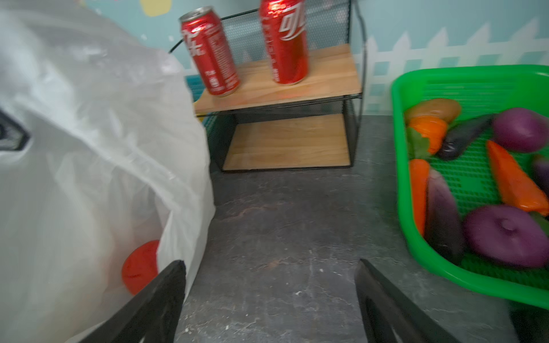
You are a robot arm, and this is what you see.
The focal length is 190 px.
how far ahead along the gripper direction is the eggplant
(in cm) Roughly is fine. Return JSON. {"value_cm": 14}
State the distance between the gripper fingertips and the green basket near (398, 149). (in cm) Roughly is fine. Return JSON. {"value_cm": 29}
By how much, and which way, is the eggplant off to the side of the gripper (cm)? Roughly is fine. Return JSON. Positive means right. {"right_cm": 25}
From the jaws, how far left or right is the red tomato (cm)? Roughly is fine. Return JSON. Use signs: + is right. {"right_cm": -20}
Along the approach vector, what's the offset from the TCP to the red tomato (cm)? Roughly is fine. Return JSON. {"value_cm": 14}
